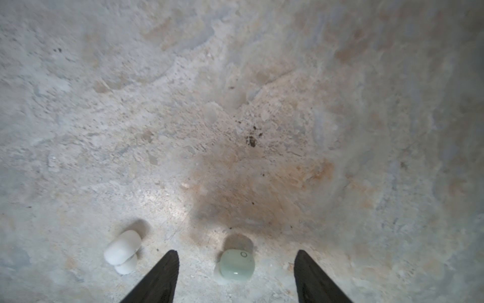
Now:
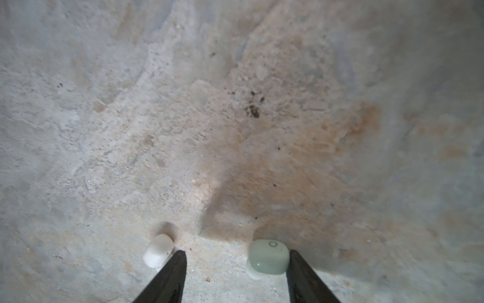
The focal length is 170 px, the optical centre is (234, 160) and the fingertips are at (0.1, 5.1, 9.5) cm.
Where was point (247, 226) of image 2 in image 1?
[220, 235]
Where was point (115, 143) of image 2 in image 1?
[106, 128]
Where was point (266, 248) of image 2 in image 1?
[238, 258]
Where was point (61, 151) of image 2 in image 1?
[26, 115]
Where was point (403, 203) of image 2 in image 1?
[335, 233]
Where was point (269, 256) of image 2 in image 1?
[240, 265]
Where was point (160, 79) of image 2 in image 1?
[178, 88]
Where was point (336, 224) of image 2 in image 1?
[291, 242]
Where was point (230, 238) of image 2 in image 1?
[202, 244]
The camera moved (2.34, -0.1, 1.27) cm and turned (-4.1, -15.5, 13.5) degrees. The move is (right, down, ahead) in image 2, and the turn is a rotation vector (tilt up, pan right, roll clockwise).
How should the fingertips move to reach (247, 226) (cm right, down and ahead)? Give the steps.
Match in image 1: (220, 235)
Lens distortion: small
Without the rotation = (220, 235) rotated by (4.1, 15.5, -13.5) degrees = (282, 219)
Parallax in x = 282 - 247 = 35 px
Pixels from centre = 282 - 234 = 48 px
Depth = (focal length * move right - pixels from centre * move ahead) / parallax = (170 * 2.34 - 48 * 1.27) / 35 = (397.8 - 60.96) / 35 = 336.84 / 35 = 9.6 cm
Right of the camera ~ 0.7 cm
Down from the camera ~ 3.5 cm
Offset = (right, down, depth) - fingertips = (0.7, 3.5, 9.6) - (0.1, 5.1, 9.5) = (0.6, -1.6, 0.1) cm
If I closed now, would that point be between the fingertips? maybe
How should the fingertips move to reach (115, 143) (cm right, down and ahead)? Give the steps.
Match in image 1: (106, 128)
Lens distortion: small
Without the rotation = (106, 128) rotated by (4.1, 15.5, -13.5) degrees = (162, 143)
Parallax in x = 162 - 115 = 47 px
Pixels from centre = 162 - 234 = -72 px
Depth = (focal length * move right - pixels from centre * move ahead) / parallax = (170 * 2.34 - (-72) * 1.27) / 47 = (397.8 - (-91.44)) / 47 = 489.24 / 47 = 10.4 cm
Right of the camera = (x - centre x) * depth / focal length = (115 - 234) * 10.4 / 170 = -7.3 cm
Down from the camera = (y - centre y) * depth / focal length = (143 - 160) * 10.4 / 170 = -1.0 cm
Offset = (right, down, depth) - fingertips = (-7.3, -1.0, 10.4) - (0.1, 5.1, 9.5) = (-7.4, -6.1, 0.9) cm
If I closed now, would that point be between the fingertips? no
